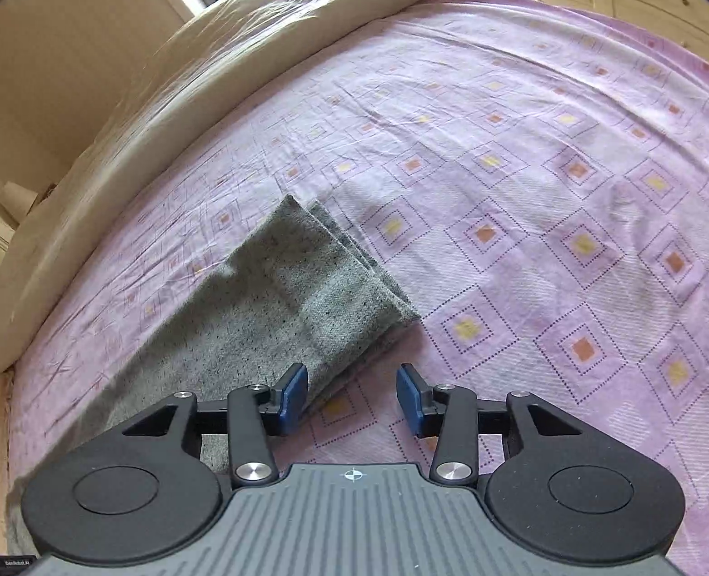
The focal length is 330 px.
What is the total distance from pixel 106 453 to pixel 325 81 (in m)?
0.46

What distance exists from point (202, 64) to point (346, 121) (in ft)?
2.00

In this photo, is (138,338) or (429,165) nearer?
(429,165)

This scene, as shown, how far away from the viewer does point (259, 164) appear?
0.34m

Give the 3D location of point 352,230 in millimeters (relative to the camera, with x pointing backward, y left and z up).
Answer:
(-226, 1, 38)

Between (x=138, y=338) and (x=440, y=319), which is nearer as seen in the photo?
(x=440, y=319)

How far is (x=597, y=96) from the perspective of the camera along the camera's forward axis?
19.4cm

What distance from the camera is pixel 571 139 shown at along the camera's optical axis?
18.6 cm

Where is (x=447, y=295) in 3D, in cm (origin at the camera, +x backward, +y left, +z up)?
(-17.5, -4.9, -0.4)

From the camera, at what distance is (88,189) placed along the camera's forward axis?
1.959 feet

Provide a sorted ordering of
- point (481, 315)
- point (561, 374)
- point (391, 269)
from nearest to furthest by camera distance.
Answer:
1. point (561, 374)
2. point (481, 315)
3. point (391, 269)

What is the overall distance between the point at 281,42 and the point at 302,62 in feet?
0.19

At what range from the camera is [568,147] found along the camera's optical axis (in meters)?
0.18

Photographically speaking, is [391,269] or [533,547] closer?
[533,547]

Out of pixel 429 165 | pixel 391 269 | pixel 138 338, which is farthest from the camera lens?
pixel 138 338

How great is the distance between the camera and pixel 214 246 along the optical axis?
301 mm

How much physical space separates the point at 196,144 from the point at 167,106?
0.19 m

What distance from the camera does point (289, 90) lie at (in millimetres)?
426

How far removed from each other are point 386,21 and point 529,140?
0.44 meters

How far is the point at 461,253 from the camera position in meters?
0.18

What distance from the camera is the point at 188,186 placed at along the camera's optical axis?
1.359 ft

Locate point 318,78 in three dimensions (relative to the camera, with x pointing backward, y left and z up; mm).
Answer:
(-408, 50, 295)

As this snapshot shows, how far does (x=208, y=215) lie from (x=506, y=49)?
37.8 centimetres
